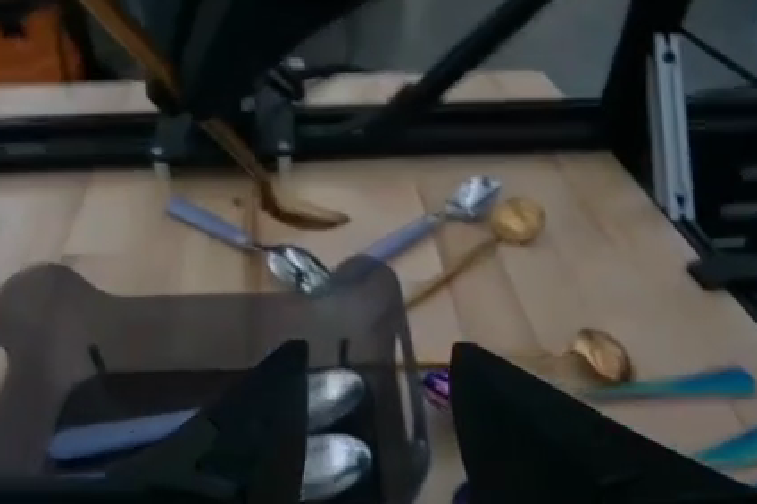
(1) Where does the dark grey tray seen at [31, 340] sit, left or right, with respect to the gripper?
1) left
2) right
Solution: 1) left
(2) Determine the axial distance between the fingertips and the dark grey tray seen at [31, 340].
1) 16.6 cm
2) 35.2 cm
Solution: 1) 16.6 cm
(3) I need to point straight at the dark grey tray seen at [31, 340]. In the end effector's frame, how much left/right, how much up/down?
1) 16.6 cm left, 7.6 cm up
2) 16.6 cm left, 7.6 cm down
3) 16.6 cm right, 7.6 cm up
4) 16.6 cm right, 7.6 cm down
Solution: 2) 16.6 cm left, 7.6 cm down
